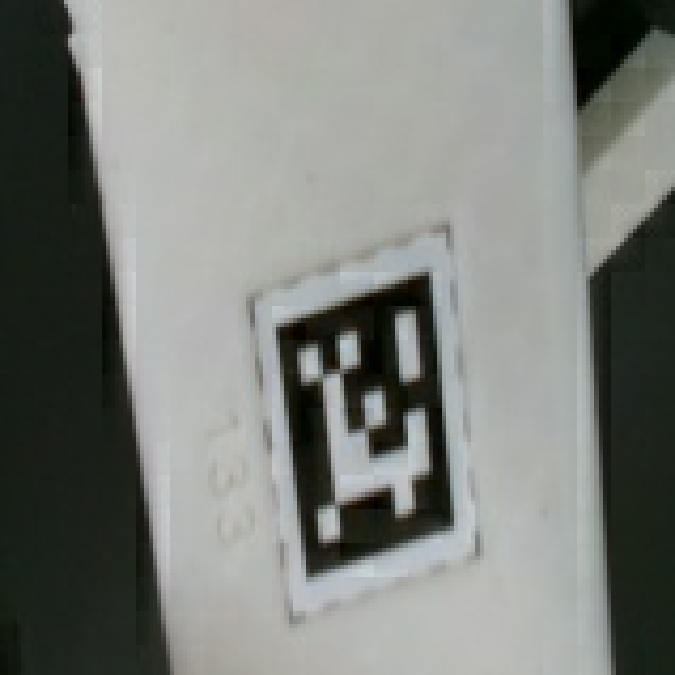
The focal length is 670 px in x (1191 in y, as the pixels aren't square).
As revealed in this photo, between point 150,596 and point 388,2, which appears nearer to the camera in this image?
point 388,2

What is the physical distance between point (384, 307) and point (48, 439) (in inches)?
8.65

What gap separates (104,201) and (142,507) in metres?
0.208

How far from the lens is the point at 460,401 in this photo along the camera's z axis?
87mm

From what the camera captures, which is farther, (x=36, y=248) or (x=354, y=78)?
(x=36, y=248)

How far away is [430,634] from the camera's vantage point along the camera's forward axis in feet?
0.299

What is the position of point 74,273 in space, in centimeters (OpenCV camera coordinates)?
(-10.1, -1.4, 25.3)

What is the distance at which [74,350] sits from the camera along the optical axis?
0.260 meters

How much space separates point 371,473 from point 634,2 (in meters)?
0.213

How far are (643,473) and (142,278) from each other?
10.53 inches

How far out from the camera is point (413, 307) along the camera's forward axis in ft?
0.281

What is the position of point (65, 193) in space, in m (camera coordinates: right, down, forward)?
(-0.101, -0.030, 0.247)

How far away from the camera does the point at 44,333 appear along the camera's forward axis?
0.257 m

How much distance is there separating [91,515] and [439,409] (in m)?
0.223

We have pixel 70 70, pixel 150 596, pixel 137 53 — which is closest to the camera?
pixel 137 53

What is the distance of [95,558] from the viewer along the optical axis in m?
0.280

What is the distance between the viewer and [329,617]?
90mm

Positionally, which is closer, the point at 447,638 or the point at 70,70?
the point at 447,638

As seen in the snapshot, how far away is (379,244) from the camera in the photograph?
3.32 inches

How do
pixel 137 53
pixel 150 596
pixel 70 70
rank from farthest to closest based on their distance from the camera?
pixel 150 596 > pixel 70 70 > pixel 137 53

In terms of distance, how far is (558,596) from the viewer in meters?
0.091

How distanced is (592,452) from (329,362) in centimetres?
3.5

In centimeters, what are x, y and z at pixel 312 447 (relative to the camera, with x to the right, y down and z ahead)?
(-0.3, 0.8, 8.7)
